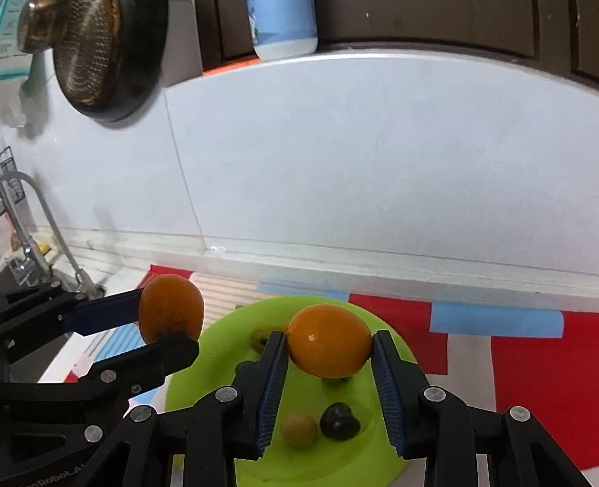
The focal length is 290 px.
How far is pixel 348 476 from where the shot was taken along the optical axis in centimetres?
15.4

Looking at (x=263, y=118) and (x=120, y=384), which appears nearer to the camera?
(x=120, y=384)

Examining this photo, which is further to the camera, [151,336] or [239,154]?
[239,154]

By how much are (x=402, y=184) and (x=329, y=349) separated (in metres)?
0.18

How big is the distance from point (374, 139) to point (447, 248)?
12.5 cm

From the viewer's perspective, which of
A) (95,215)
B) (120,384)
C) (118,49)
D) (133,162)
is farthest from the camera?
(95,215)

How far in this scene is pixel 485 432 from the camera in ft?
0.18

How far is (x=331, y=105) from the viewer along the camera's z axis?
0.22 meters

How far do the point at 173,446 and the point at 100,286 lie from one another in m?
0.46

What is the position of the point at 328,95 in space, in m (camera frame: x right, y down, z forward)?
(0.021, -0.120, 0.215)

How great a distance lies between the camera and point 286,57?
0.718ft

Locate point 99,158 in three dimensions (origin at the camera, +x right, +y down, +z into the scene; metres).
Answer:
(-0.297, -0.127, 0.347)

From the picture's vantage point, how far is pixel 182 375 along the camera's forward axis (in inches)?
9.37

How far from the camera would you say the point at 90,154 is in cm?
34.8

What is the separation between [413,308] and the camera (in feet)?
0.89

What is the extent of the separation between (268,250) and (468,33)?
1.030ft

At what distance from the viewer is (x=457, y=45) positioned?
0.20m

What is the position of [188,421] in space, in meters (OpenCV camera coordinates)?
(-0.034, 0.050, 0.069)

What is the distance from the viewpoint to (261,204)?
300mm

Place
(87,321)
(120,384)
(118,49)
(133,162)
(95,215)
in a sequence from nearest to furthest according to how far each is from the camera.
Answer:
(120,384)
(87,321)
(118,49)
(133,162)
(95,215)

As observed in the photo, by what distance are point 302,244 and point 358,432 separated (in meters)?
0.19

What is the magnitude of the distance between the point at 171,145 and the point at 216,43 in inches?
5.15

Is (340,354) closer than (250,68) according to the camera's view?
Yes
